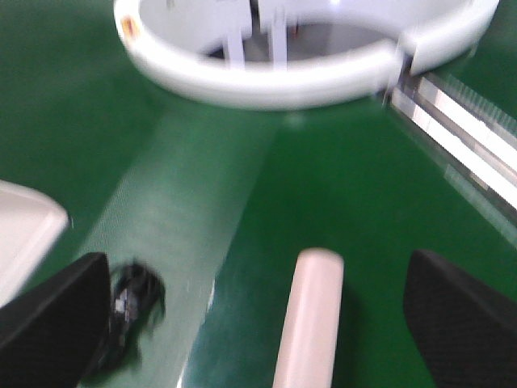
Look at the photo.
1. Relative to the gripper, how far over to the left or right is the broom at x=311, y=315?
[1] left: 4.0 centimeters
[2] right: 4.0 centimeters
2
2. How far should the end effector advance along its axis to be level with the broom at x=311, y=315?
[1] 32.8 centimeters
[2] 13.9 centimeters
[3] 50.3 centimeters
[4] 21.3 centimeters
2
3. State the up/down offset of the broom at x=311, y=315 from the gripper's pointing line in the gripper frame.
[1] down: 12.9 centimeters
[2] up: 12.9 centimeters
1
